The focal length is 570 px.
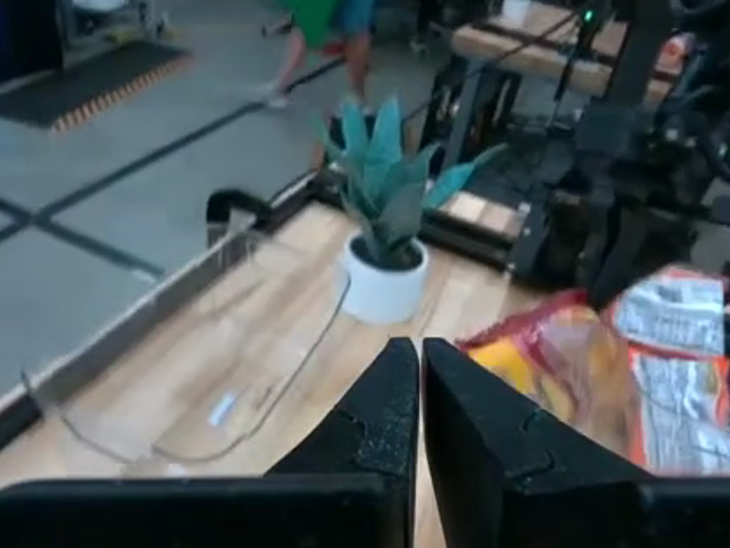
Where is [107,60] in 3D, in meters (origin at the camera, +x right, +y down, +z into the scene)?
(-1.727, -1.433, 3.775)

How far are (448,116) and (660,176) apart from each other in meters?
2.565

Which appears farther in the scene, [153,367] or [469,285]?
[469,285]

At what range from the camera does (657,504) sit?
0.116 ft

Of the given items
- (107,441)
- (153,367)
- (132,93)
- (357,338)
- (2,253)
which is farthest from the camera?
(132,93)

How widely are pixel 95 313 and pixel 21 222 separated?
65.4cm

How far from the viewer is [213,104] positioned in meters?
3.429

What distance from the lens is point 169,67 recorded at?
12.638 feet

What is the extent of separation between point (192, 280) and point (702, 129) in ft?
1.752

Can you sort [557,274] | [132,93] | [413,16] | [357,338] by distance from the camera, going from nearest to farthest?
[357,338] < [557,274] < [132,93] < [413,16]

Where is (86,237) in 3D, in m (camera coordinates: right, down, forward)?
(-1.072, -0.139, 2.181)

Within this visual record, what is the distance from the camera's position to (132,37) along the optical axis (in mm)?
4275

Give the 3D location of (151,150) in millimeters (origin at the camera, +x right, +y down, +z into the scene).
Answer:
(-1075, -624, 2850)

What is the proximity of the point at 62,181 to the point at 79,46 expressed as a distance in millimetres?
1966

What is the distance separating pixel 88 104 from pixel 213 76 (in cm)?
91.8

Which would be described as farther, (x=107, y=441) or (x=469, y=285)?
(x=469, y=285)

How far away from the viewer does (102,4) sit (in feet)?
13.913

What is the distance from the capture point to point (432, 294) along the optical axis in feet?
2.457

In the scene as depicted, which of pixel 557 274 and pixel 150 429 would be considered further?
pixel 557 274

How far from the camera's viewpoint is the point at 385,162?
60.7 centimetres

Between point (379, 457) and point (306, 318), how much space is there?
2.006ft

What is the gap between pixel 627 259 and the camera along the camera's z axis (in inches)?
15.99

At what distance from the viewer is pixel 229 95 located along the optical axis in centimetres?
360.0
